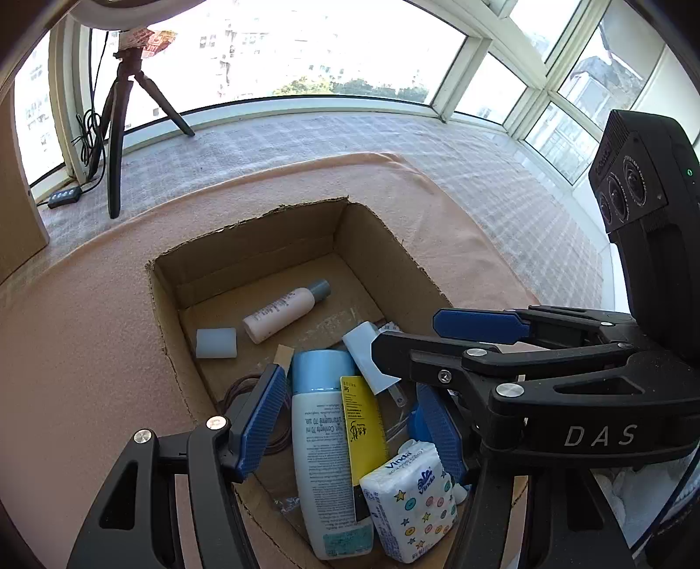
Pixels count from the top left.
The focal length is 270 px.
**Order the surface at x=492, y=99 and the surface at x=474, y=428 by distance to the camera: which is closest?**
The surface at x=474, y=428.

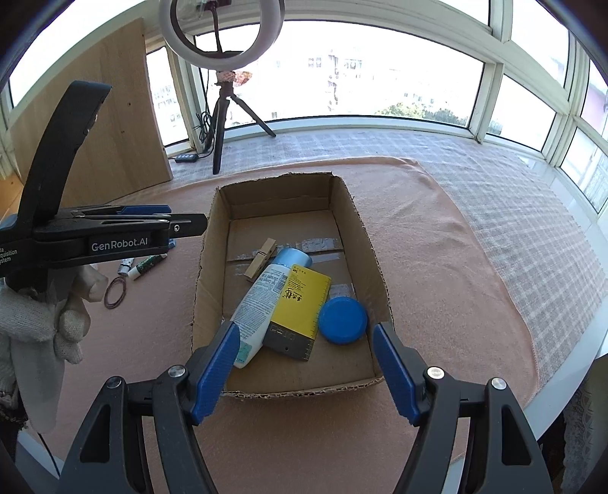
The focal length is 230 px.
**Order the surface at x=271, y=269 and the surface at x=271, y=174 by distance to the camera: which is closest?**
The surface at x=271, y=269.

